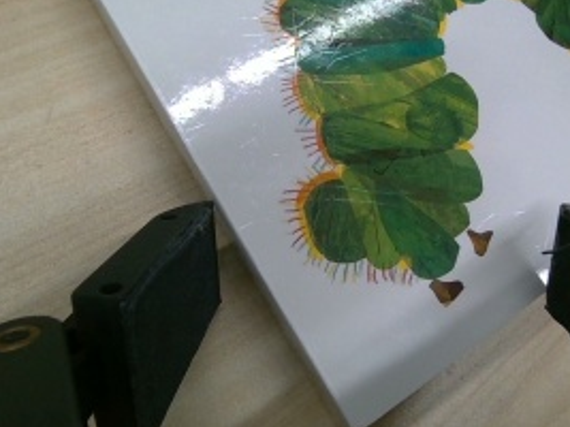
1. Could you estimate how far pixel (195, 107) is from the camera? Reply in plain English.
The camera sees pixel (195, 107) at a depth of 3.8 inches.
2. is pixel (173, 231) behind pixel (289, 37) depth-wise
No
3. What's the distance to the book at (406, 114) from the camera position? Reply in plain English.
Along the camera's viewing axis, the book at (406, 114) is 4.0 inches out.
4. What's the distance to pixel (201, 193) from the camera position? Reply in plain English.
The camera is separated from pixel (201, 193) by 4.2 inches.
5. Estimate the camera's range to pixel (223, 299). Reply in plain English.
Pixel (223, 299) lies at roughly 4.2 inches from the camera.
